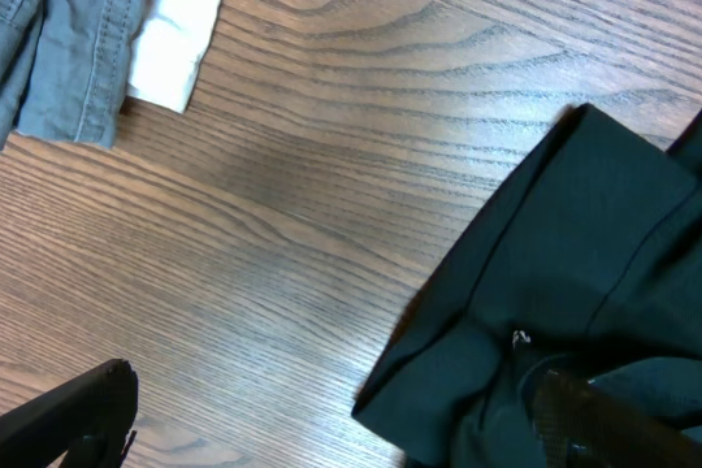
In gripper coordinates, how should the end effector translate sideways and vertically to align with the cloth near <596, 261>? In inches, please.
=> In the gripper's frame, pointing the fingers straight at the cloth near <596, 261> calls for a shift of 5.0 in right and 1.2 in down.
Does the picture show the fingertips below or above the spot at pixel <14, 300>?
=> In the picture, the fingertips are below the spot at pixel <14, 300>.
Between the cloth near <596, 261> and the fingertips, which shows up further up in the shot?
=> In the shot, the cloth near <596, 261> appears further up.
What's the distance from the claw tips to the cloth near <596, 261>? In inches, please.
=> The Euclidean distance from the gripper fingertips to the cloth near <596, 261> is 6.6 in.
